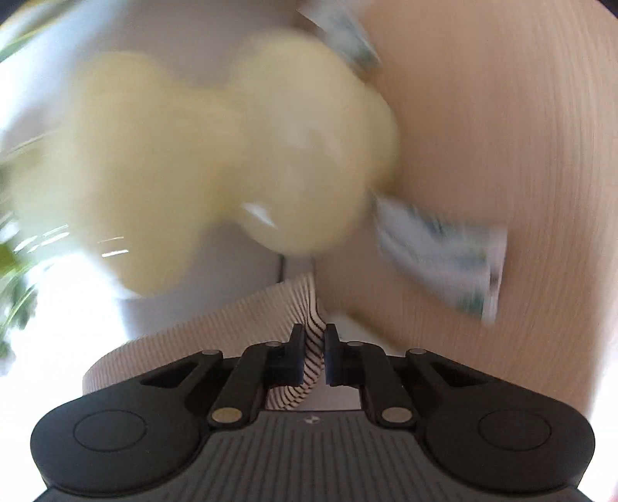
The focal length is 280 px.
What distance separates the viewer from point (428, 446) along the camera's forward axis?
0.046 m

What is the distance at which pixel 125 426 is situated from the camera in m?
0.047

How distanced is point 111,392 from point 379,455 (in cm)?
6.7

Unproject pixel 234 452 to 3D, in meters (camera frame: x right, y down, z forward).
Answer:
(-0.013, 0.038, 0.047)

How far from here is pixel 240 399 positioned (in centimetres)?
6.4

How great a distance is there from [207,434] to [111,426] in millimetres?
23

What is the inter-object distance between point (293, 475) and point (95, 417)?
48 mm

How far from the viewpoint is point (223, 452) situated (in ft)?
0.153

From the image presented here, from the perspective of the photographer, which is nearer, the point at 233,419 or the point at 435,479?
the point at 435,479

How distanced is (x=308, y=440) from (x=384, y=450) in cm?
1.6

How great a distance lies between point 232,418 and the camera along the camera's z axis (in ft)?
0.187

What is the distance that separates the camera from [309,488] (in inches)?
1.51

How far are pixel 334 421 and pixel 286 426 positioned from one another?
0.036 feet

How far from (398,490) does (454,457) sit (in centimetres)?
1.4

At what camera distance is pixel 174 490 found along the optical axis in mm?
33

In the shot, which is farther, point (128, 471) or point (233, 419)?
point (233, 419)

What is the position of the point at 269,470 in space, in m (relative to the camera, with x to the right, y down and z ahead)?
(-0.006, 0.039, 0.042)

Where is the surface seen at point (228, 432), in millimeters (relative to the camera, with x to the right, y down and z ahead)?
(-16, 37, 53)

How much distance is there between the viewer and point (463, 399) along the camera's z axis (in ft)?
0.192

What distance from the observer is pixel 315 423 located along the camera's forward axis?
0.057 meters
